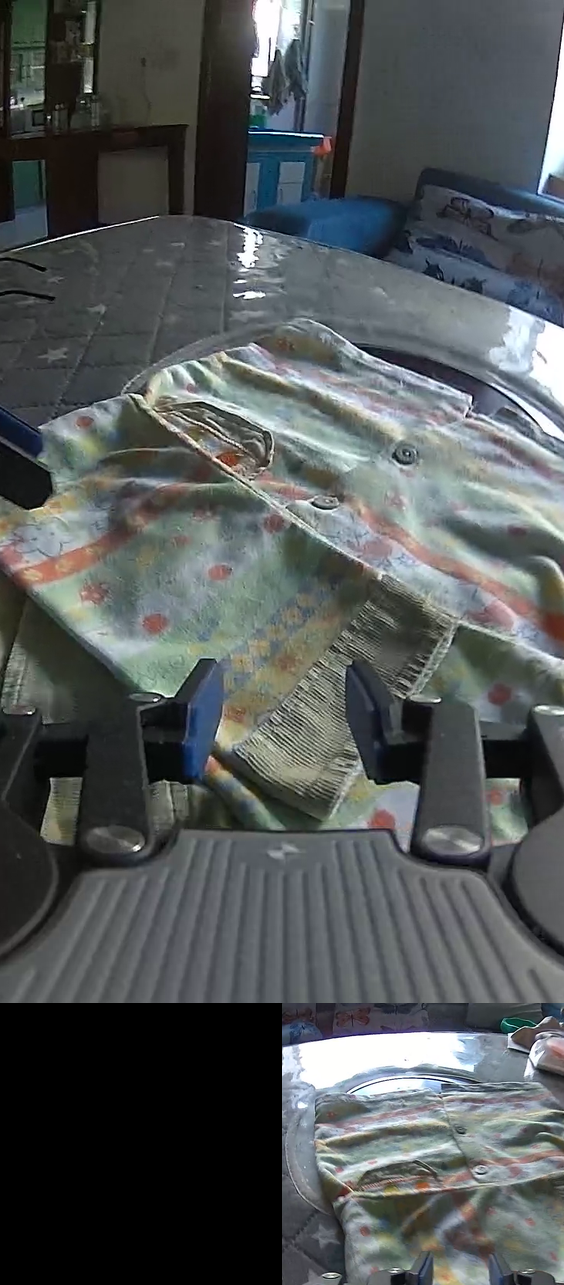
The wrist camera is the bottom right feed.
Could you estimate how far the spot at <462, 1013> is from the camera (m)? Close to 1.959 metres.
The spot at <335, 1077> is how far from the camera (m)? I'd say 0.436 metres.
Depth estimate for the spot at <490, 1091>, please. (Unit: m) Roughly 0.428 metres.
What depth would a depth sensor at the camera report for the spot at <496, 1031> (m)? Somewhere near 1.876 metres.
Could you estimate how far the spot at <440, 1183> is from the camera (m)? The camera is 0.271 metres from the spot at <440, 1183>.
